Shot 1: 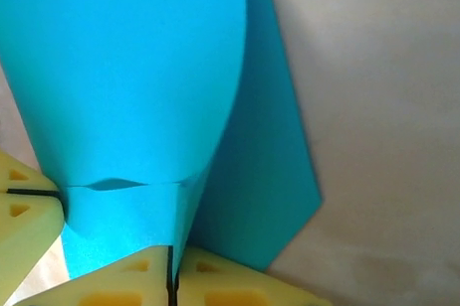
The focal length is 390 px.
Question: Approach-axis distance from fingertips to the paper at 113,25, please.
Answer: 2.1 centimeters.

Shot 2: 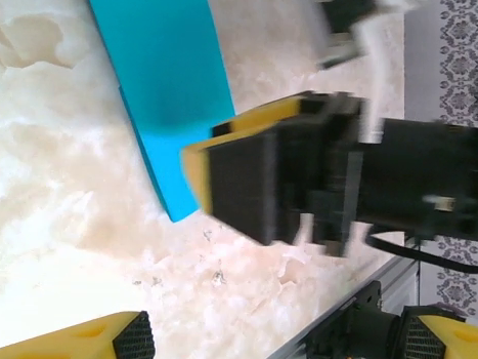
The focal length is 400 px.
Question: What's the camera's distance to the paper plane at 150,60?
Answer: 26.6 centimeters.

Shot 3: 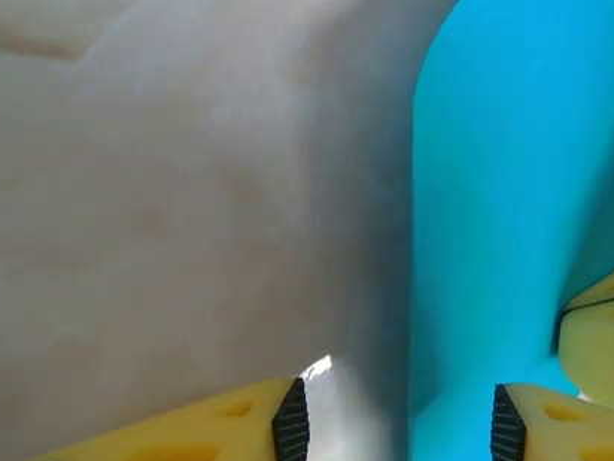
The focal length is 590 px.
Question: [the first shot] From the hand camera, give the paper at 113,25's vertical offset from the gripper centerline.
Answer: Up: 5.3 centimeters.

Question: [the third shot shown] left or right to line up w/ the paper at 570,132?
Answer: Right.

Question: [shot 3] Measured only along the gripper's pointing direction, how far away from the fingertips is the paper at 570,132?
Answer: 5.1 centimeters.

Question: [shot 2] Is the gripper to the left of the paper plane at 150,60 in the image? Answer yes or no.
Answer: No.

